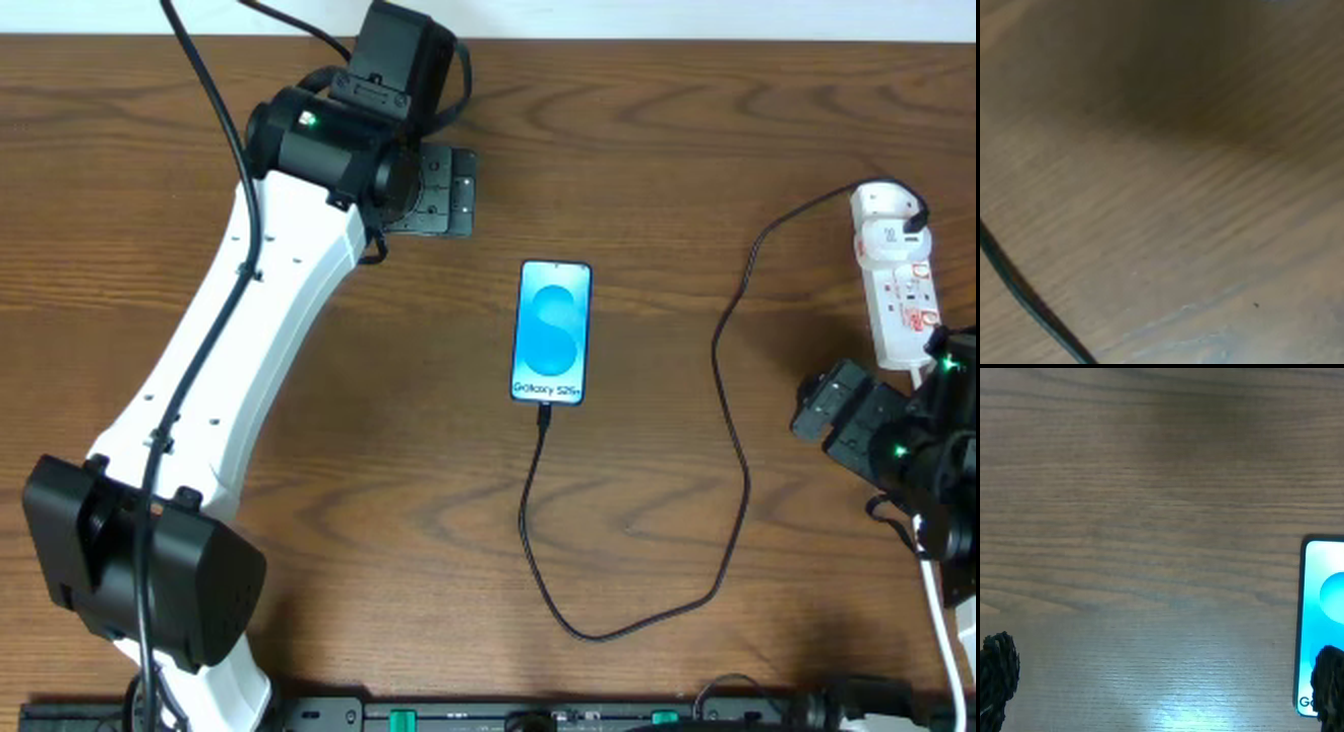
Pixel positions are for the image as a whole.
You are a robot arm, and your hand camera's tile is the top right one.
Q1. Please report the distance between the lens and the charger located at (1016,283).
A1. approx. 26.1cm

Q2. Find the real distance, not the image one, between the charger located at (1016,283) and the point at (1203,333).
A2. approx. 9.0cm

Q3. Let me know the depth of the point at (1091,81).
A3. approx. 26.9cm

